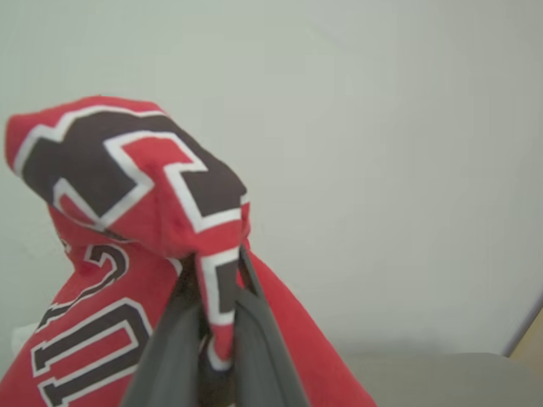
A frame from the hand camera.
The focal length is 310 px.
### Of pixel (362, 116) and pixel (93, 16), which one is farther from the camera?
Farther: pixel (362, 116)

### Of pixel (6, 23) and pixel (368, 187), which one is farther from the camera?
Farther: pixel (368, 187)

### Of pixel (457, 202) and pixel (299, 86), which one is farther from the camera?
Farther: pixel (457, 202)

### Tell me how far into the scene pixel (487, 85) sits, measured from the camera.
Its depth is about 55.0 cm.

